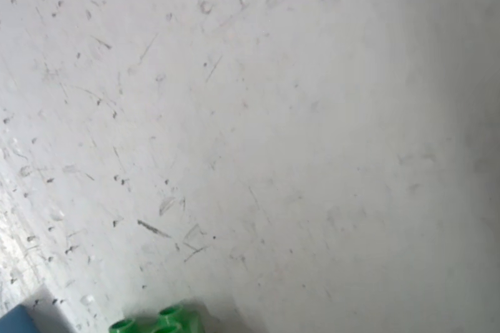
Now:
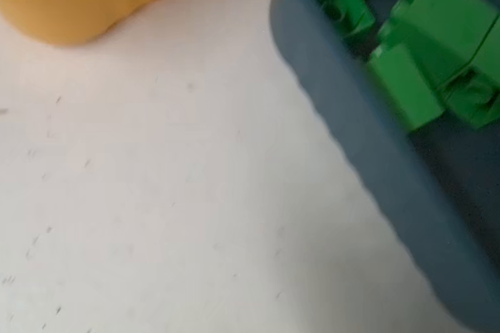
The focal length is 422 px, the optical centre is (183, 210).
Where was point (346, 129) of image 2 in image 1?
out of view
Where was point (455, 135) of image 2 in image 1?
out of view
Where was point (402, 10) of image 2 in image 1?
out of view
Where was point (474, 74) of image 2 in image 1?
out of view
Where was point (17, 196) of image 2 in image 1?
out of view
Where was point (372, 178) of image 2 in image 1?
out of view
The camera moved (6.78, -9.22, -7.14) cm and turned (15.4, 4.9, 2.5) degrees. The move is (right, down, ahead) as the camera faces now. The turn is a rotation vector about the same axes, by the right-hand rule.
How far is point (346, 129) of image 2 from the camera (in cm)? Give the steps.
Same point in image 1: out of view, so can't triangulate
Depth by eye ≈ 20.6 cm
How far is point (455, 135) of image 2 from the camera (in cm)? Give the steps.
Same point in image 1: out of view, so can't triangulate
Depth by eye ≈ 23.6 cm
